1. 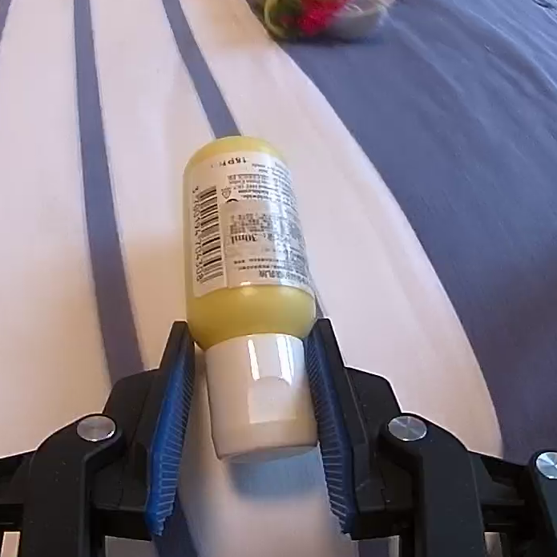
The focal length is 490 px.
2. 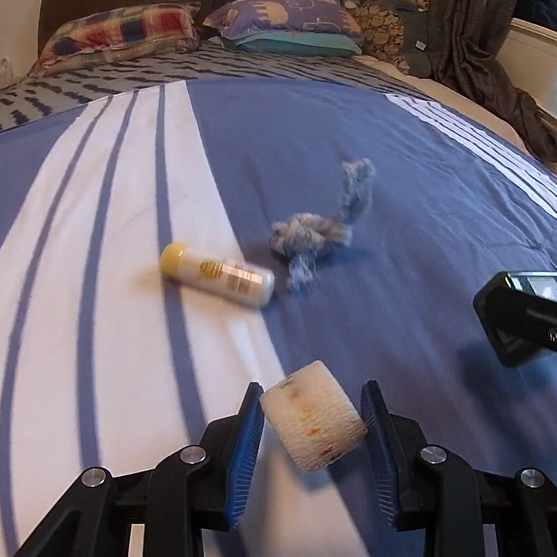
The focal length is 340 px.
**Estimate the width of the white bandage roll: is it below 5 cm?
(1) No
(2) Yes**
(2)

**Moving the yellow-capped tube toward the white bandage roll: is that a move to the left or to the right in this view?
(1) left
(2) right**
(2)

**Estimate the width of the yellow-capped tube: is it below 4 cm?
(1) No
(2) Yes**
(2)

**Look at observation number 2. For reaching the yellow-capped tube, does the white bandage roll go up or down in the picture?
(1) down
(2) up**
(2)

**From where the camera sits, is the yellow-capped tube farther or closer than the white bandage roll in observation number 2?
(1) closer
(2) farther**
(2)

